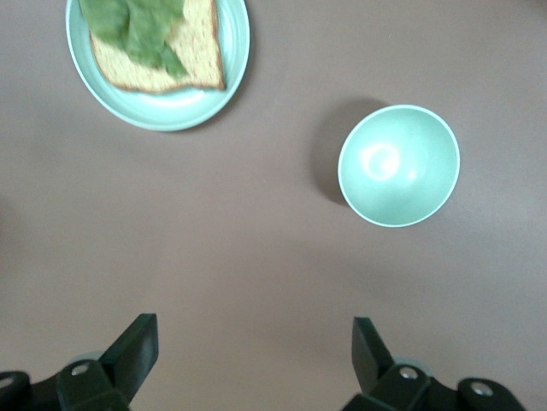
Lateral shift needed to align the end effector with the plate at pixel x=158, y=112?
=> 12.9 cm left or so.
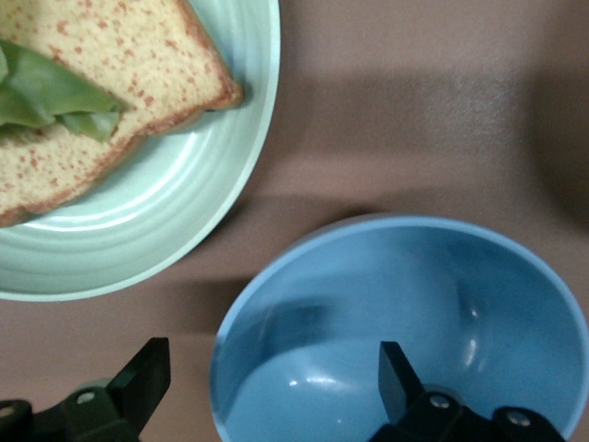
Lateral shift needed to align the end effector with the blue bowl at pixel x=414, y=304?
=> 6.7 cm right or so.
